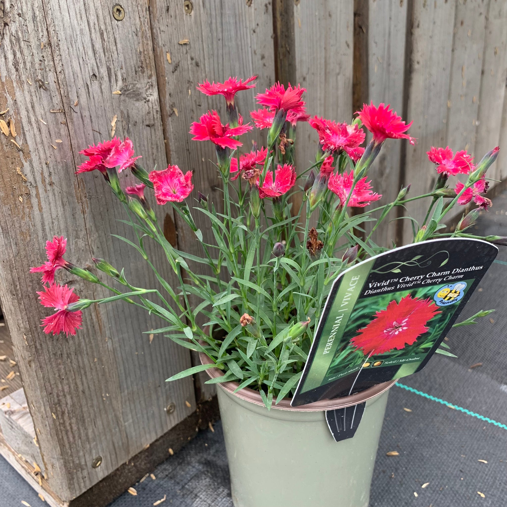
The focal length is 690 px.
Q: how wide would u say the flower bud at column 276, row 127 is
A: 0.8cm.
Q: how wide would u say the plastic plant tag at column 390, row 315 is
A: 8.5cm.
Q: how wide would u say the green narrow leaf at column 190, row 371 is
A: 0.6cm.
